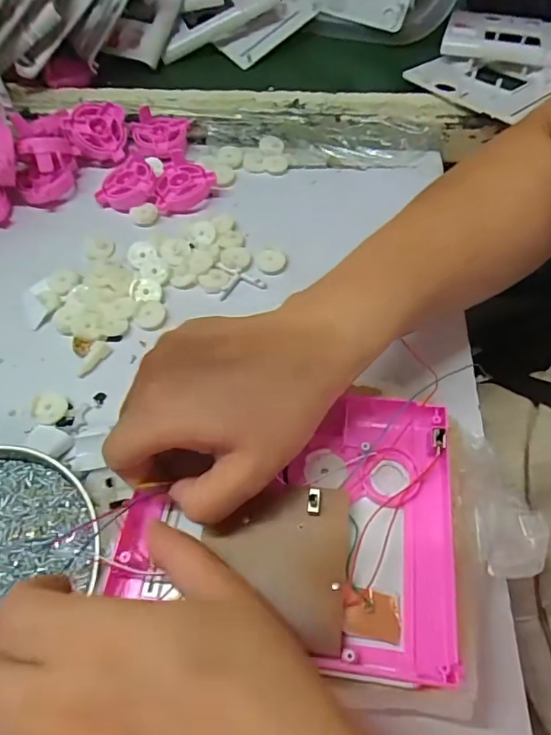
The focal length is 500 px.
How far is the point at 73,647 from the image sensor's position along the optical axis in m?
0.17

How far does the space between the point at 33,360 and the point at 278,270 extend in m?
0.19

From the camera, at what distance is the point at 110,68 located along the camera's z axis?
21.23 inches

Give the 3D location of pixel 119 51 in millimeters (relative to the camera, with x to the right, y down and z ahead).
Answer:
(-170, -344, 543)

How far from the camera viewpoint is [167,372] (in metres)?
0.22

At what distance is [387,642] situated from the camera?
22.7 centimetres

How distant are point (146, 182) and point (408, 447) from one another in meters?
0.31

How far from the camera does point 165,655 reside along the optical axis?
0.553 feet

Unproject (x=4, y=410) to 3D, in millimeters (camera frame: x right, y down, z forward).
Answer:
(-182, 29, 334)

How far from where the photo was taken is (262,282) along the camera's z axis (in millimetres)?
385

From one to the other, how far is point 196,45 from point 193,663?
1.998 feet

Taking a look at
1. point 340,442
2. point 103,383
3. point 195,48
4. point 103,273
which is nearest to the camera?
point 340,442

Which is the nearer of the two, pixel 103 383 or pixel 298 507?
pixel 298 507

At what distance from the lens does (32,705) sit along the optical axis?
0.541 ft

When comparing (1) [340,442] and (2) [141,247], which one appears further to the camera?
(2) [141,247]

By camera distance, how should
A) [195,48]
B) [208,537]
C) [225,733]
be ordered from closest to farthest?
[225,733]
[208,537]
[195,48]

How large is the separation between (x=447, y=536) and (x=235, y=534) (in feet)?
0.35

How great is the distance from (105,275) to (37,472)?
0.534ft

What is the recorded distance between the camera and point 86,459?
305 mm

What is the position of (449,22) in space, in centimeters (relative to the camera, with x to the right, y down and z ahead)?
(18.9, -37.6, 54.2)

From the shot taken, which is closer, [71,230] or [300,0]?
[71,230]

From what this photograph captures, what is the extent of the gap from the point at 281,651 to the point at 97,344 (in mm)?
248

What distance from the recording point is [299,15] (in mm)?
571
